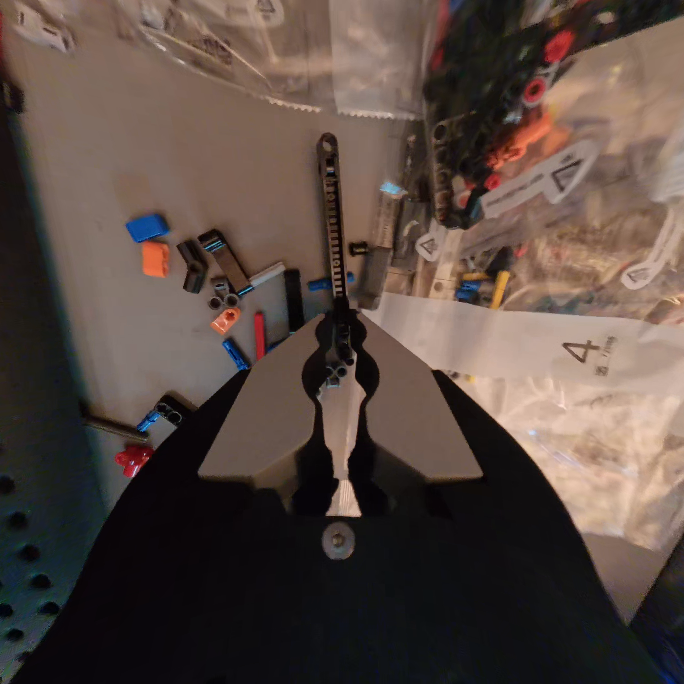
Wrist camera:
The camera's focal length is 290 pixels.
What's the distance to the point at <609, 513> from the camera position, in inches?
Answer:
7.7in.
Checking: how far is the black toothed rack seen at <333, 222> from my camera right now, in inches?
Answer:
5.4in.
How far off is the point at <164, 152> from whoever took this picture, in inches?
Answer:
4.9in.
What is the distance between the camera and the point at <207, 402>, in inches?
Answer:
3.2in.
